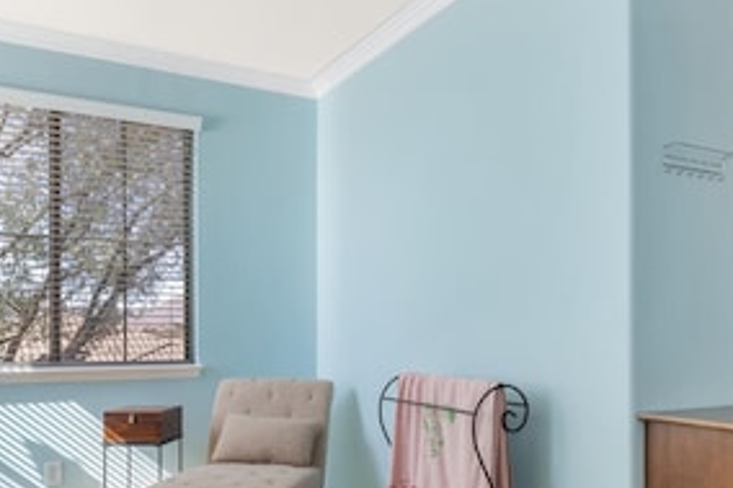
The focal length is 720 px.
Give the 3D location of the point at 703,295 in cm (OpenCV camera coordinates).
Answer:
(125, 19, 254)

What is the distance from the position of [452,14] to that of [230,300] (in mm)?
2241

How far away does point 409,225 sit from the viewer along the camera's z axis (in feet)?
12.8

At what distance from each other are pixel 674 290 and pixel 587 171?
0.54 meters

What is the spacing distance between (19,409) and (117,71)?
2013 mm

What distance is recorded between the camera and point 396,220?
13.2 ft

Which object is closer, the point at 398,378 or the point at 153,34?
the point at 398,378

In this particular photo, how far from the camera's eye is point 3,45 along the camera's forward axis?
437 centimetres

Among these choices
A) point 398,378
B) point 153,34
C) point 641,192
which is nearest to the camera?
point 641,192

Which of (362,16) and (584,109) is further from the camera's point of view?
(362,16)

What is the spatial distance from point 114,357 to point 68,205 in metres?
0.90

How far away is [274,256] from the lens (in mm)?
4913

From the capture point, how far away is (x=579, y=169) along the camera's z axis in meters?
2.69

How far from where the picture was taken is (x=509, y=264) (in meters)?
3.05

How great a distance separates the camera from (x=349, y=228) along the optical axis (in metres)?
4.60

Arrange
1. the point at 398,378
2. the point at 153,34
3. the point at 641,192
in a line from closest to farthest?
the point at 641,192 → the point at 398,378 → the point at 153,34

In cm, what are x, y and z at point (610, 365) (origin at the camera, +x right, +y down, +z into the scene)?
(87, 43, 243)

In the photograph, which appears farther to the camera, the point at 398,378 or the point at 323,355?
the point at 323,355

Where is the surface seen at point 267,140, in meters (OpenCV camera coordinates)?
(-0.62, -0.65, 4.98)

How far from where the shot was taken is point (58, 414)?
421cm

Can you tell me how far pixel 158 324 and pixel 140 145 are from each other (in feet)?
3.50

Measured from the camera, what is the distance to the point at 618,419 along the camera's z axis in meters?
2.37

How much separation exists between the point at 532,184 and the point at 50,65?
2.94 meters
